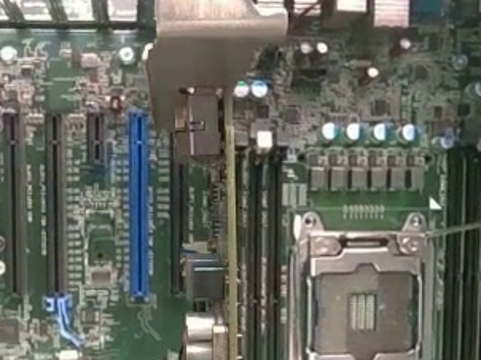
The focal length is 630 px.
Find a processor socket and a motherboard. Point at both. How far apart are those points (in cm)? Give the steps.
Processor socket: pixel (360, 295), depth ≈ 32.4 cm
Motherboard: pixel (59, 220), depth ≈ 31.1 cm
Gap in the image plane ≈ 15.8 cm
Depth gap = 32.4 - 31.1 = 1.3 cm
Total distance = √(gap in the image plane² + depth gap²) = √(15.8² + 1.3²) = 15.9 cm
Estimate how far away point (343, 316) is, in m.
0.324
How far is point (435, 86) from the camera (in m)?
0.321
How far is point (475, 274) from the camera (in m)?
0.327
